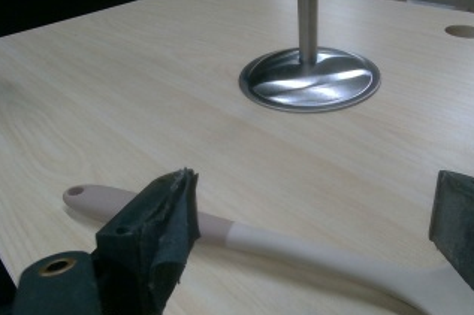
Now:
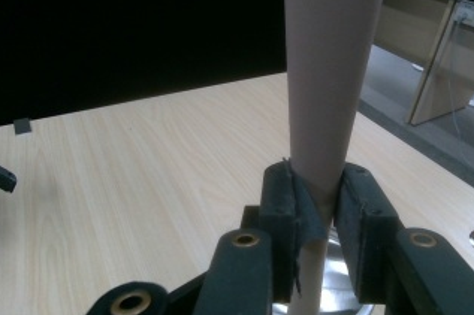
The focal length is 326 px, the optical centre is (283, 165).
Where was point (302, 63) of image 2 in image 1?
moved
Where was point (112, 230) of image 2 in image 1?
[91, 95]
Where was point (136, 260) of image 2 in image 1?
[128, 105]
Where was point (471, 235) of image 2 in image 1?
[446, 29]
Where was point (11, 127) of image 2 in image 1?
out of view
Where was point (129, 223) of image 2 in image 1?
[107, 87]
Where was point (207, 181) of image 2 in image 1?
[177, 48]
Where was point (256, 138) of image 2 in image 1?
[214, 16]
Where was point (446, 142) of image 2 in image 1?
hidden
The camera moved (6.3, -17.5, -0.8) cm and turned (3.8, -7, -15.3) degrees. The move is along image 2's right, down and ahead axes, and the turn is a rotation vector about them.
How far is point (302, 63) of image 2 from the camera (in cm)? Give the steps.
Same point in image 1: it moved, so can't triangulate
Depth by eye ≈ 6.8 cm
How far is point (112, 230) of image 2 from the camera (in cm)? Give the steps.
Same point in image 1: (91, 95)
Lens distortion: small
Without the rotation = (91, 95) rotated by (-3.8, 7, 15.3) degrees = (163, 81)
Shift in y = 81 − 230 = -149 px
Pixels from centre = 81 − 165 = -84 px
Depth = (focal length × move down − pixels from centre × move ahead) / shift = (326 × (-17.5) − (-84) × (-0.8)) / (-149) = (-5705 − 67.2) / (-149) = -5772.2 / (-149) = 38.7 cm
